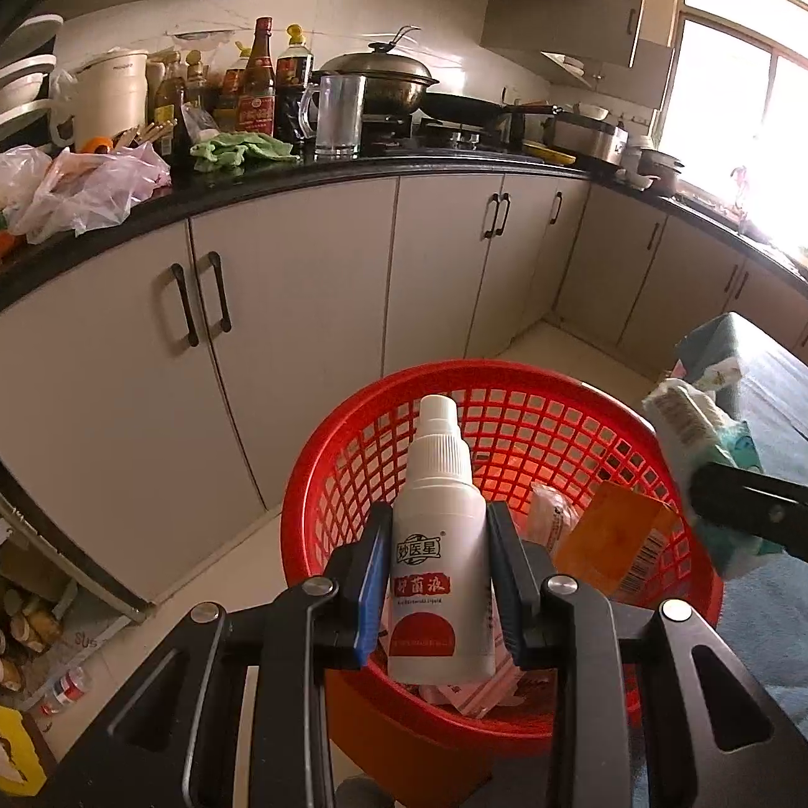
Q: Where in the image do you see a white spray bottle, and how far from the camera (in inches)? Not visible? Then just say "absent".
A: (440, 560), 3.8 inches
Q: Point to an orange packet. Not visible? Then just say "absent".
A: (614, 547)
